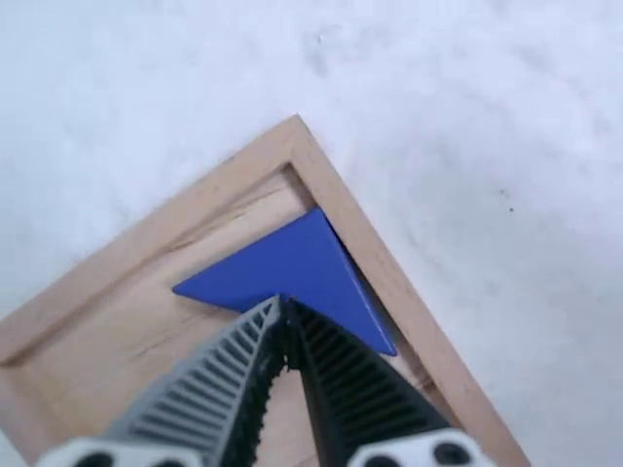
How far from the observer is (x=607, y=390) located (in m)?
0.133

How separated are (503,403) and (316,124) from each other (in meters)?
0.100

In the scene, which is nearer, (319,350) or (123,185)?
(319,350)

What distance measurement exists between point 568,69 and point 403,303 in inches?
3.28

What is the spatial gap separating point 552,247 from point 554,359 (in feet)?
0.111

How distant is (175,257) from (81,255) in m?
0.028

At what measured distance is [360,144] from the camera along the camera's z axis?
12.9 centimetres

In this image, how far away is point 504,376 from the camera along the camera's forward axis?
0.435 ft

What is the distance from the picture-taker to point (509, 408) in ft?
0.436

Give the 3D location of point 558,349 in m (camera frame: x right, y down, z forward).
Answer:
(0.074, 0.035, 0.132)

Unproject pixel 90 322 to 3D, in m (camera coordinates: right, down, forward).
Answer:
(-0.065, 0.026, 0.130)

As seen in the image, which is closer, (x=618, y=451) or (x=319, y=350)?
(x=319, y=350)

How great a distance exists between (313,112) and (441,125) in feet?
0.123

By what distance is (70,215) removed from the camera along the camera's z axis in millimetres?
130

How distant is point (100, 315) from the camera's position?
130 mm

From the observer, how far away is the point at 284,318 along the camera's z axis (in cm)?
11.9

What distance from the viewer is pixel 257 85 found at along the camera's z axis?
128 mm

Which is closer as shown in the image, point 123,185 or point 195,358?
point 195,358

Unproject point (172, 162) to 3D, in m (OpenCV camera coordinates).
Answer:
(-0.041, -0.021, 0.129)

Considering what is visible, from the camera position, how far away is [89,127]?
12.8 centimetres

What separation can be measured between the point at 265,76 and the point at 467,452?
106 millimetres
